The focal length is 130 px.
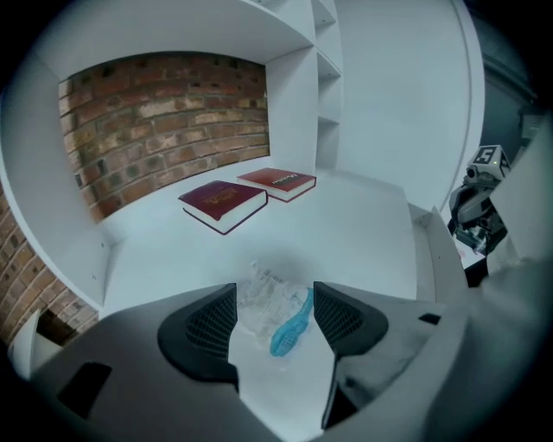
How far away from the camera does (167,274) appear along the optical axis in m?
0.18

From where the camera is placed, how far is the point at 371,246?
218 millimetres

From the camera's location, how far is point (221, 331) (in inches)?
2.66

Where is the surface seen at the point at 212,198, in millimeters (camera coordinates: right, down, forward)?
(-158, -57, 305)

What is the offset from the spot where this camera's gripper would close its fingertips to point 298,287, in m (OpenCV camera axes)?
(0.018, 0.026, 0.034)

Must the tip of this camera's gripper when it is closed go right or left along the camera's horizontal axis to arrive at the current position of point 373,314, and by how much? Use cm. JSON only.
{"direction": "right", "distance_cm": 3.3}

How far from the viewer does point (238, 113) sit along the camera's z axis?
45.1 cm

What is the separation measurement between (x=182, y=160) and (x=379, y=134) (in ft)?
2.70

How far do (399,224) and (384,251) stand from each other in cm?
13.9

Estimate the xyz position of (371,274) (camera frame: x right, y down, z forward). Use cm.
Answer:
(14.7, 8.5, 17.1)

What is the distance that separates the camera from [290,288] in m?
0.14

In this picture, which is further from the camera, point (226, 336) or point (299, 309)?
point (299, 309)

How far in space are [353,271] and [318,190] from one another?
1.003ft

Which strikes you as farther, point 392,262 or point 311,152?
point 311,152

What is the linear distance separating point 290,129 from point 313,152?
0.13 metres

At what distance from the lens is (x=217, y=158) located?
475 millimetres

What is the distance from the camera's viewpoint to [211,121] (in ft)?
1.28

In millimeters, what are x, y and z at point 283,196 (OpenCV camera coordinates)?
(19, -68, 360)

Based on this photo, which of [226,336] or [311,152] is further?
[311,152]

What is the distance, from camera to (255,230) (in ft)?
0.89

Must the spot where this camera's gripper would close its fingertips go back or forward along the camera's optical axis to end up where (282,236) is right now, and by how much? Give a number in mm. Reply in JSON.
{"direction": "forward", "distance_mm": 144}

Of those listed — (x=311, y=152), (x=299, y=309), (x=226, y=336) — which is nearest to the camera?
(x=226, y=336)

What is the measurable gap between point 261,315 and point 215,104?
0.63m

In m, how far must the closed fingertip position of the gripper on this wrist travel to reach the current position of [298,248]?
0.12

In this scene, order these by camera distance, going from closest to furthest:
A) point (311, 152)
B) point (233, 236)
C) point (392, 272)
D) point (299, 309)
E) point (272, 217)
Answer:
point (299, 309)
point (392, 272)
point (233, 236)
point (272, 217)
point (311, 152)

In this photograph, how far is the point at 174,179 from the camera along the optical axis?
38.2 cm

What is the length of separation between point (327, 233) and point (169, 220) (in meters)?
0.41
